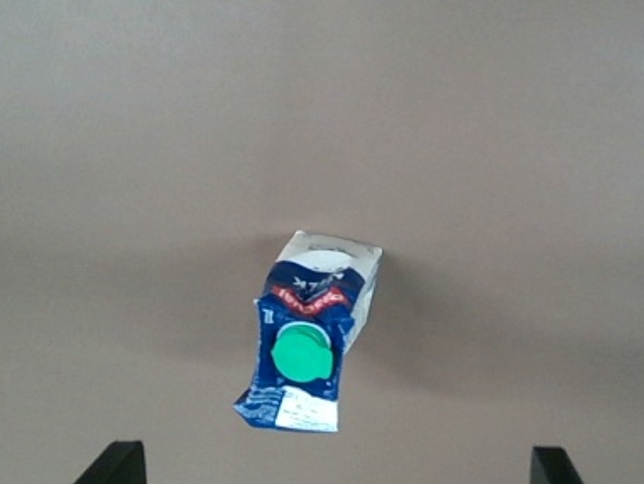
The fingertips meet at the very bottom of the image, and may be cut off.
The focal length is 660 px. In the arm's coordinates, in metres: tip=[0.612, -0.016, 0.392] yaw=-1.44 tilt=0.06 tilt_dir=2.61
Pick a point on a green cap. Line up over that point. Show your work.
Green cap: at (303, 356)
Where the gripper would land: (389, 217)
Error right in the picture ~ -0.044 m
Error up in the picture ~ -0.050 m
Picture right, in the arm's axes = (cos(yaw), sin(yaw)) = (cos(-1.44), sin(-1.44)) = (0.130, -0.991)
Picture up, in the arm's axes = (-sin(yaw), cos(yaw)) = (0.991, 0.130)
Move = error right * picture right + error up * picture up = -0.044 * (0.130, -0.991) + (-0.050) * (0.991, 0.130) = (-0.055, 0.037) m
Target = tip + move = (0.612, -0.016) + (-0.055, 0.037) = (0.557, 0.021) m
Length of the move = sqrt((-0.055)**2 + 0.037**2) = 0.066 m
Lined up already (within 0.02 m)? 0.066 >= 0.02, so no
